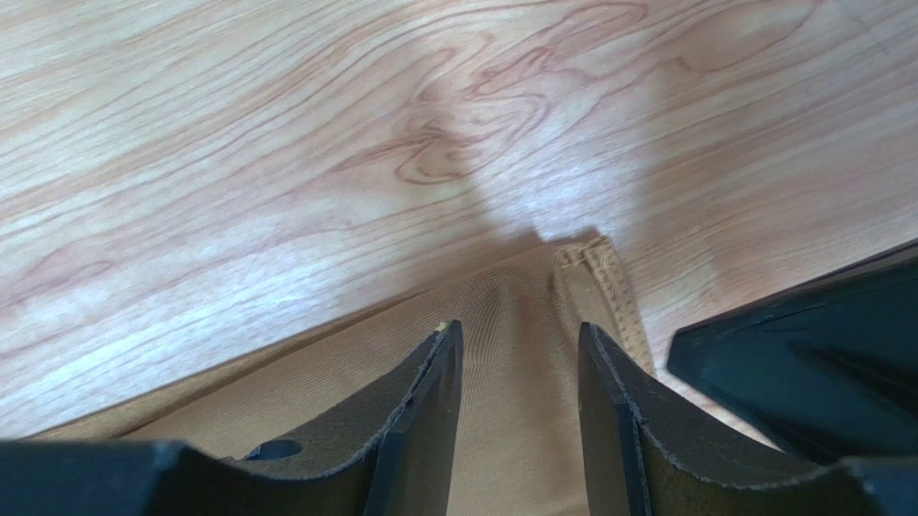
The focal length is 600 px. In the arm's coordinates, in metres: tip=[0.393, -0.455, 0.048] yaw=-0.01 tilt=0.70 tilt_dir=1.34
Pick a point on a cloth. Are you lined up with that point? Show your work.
Cloth: at (520, 304)
Going straight down, the gripper lands at: (502, 306)
Offset right in the picture: about 0.006 m
Offset up in the picture: about 0.000 m
Picture right, in the arm's axes = (cos(yaw), sin(yaw)) = (cos(-0.01), sin(-0.01)) = (1.000, -0.010)
Picture up, in the arm's axes = (-sin(yaw), cos(yaw)) = (0.010, 1.000)
Move = offset right * picture right + offset up * picture up = 0.006 * (1.000, -0.010) + 0.000 * (0.010, 1.000) = (0.006, 0.000) m
Target = tip + move = (0.393, -0.455) + (0.006, 0.000) = (0.399, -0.455) m
Distance to move = sqrt(0.006^2 + 0.000^2) = 0.006 m
Lined up (within 0.02 m)? 0.006 < 0.02, so yes
